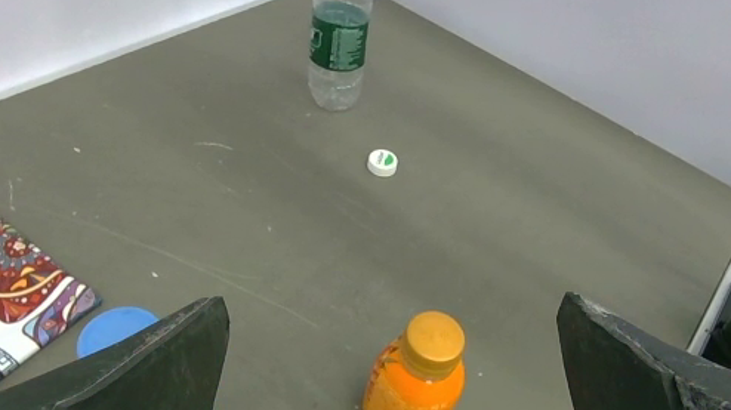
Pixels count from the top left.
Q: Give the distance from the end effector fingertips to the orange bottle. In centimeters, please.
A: 24 cm from the fingertips.
